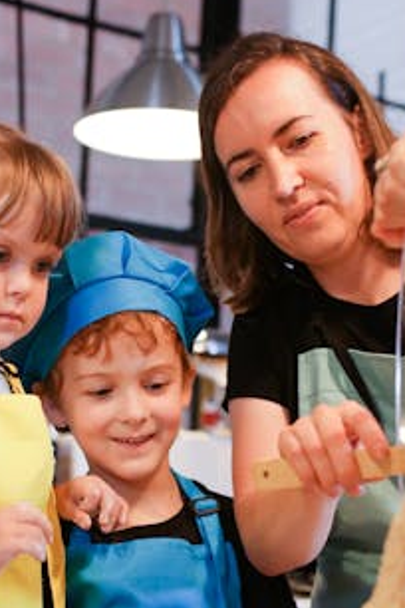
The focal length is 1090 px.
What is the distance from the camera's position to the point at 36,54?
380 cm

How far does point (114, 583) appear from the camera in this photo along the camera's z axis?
3.83ft

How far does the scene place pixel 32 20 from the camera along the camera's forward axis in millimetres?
3805

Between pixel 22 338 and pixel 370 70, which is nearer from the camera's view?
pixel 22 338

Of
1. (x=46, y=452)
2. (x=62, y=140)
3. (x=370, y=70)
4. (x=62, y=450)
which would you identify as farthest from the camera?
(x=370, y=70)

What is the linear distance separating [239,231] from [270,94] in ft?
0.67

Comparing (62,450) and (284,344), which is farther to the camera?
(62,450)

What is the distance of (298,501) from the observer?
1092 mm

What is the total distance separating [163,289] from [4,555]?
1.46 feet

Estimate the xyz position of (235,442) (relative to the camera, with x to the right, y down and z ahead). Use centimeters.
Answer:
(4, 16, 127)

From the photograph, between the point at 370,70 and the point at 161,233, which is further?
the point at 370,70

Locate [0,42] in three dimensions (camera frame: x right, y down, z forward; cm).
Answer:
(-67, -86, 373)

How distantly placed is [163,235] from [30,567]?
2972 mm

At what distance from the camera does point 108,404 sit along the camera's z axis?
123 centimetres

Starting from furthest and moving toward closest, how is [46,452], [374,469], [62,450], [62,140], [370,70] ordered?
[370,70] > [62,140] > [62,450] > [46,452] > [374,469]

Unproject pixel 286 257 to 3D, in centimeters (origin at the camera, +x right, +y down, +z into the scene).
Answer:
(11, -6, 143)

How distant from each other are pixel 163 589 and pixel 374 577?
0.23 meters

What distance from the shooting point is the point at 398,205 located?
92cm

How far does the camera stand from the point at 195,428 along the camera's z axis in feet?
12.2

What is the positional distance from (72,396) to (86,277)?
138 mm

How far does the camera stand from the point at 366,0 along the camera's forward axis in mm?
4884

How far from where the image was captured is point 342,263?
1346mm

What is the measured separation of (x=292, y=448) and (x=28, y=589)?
14.7 inches
